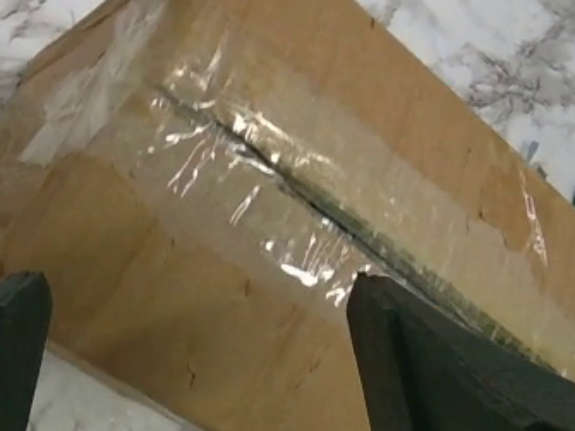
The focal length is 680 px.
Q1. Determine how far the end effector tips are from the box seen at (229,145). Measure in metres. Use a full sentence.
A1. The box seen at (229,145) lies roughly 0.049 m from the fingertips.

